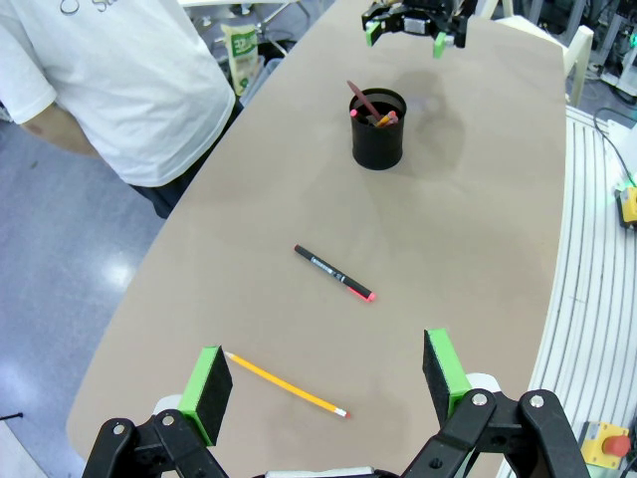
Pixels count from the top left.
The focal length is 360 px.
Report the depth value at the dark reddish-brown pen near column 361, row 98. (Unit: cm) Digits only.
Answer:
48.9
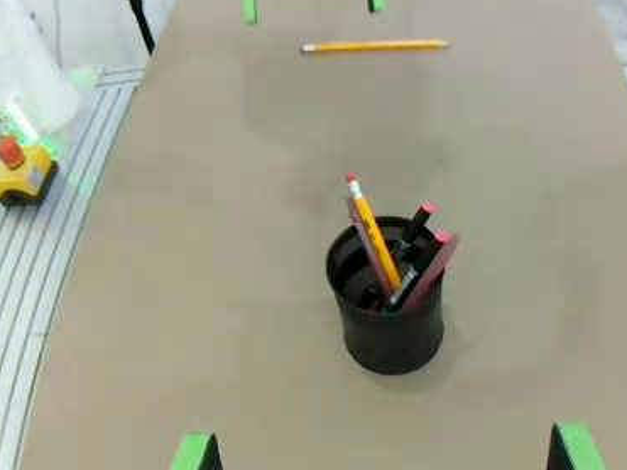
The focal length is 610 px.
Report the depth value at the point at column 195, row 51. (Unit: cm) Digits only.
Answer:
79.0
